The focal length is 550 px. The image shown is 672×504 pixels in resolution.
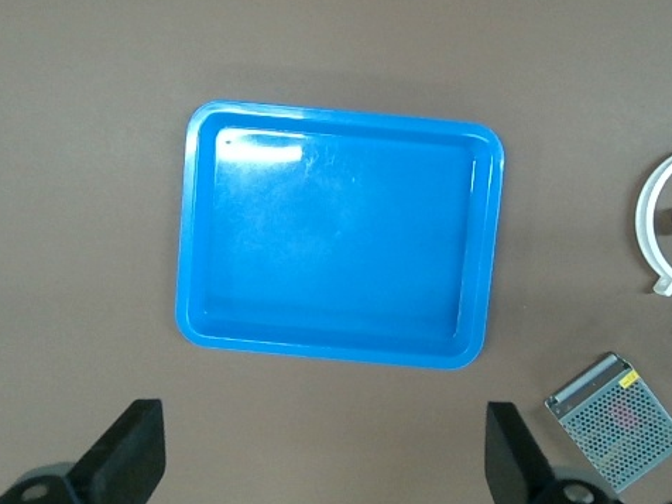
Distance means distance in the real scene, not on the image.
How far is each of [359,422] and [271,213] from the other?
26.0cm

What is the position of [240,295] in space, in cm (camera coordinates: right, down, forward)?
(-10.6, 4.8, 62.2)

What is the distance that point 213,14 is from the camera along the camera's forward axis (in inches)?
22.95

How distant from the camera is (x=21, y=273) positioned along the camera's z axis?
0.63 metres

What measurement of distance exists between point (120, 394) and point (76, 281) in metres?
0.14

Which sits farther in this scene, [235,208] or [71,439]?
[71,439]

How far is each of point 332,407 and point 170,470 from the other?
0.669 ft

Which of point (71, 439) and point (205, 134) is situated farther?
point (71, 439)

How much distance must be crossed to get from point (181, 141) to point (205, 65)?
8.7 cm

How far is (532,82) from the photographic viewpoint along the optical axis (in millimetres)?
580

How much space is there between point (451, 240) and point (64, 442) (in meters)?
0.50

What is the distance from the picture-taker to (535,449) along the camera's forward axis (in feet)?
0.41

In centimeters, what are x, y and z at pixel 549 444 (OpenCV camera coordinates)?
(24.9, 22.3, 63.5)

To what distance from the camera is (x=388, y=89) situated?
58.7 centimetres

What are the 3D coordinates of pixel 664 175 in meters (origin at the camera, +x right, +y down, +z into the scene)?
(0.352, -0.082, 0.565)

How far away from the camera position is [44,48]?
0.59m

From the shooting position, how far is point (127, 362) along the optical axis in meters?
0.64

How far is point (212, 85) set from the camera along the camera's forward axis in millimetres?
593

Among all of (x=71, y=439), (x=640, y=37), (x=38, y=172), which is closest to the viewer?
(x=640, y=37)

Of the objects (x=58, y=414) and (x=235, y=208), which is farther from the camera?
(x=58, y=414)

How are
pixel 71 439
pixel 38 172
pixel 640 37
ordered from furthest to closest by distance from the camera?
pixel 71 439, pixel 38 172, pixel 640 37

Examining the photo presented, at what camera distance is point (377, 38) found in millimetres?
580

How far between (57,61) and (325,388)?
46.8 centimetres
